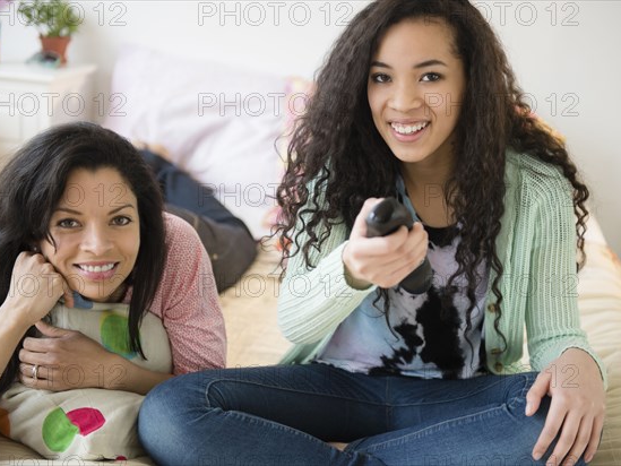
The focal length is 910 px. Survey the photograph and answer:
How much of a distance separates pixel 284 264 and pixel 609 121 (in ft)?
4.00

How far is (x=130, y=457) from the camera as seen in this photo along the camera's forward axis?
1.34 meters

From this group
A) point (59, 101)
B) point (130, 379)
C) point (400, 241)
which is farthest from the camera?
point (59, 101)

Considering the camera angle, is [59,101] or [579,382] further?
[59,101]

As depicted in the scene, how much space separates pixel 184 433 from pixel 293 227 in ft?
1.30

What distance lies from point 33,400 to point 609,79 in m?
1.86

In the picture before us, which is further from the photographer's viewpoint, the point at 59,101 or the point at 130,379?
the point at 59,101

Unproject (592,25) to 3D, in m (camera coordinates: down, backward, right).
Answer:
(-0.57, -2.50, 0.77)

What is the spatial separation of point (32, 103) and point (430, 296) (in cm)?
155

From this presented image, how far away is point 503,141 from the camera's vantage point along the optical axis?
1.46 m

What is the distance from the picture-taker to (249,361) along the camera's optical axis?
180 cm

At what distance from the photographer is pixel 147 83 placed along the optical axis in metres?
2.63

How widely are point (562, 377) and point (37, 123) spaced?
1789 mm

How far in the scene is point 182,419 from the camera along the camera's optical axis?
131cm

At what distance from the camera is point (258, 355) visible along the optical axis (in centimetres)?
183

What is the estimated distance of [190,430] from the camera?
51.3 inches

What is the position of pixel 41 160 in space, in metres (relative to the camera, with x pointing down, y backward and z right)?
(-0.11, -1.35, -0.40)

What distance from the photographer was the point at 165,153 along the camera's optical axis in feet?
8.27

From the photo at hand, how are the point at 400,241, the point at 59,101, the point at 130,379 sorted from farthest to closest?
1. the point at 59,101
2. the point at 130,379
3. the point at 400,241

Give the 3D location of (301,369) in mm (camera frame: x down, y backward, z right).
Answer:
(222, -1483, -15)

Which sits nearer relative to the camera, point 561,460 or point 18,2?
point 561,460

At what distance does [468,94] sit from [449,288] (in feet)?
1.02

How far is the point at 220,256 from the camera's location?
210 centimetres
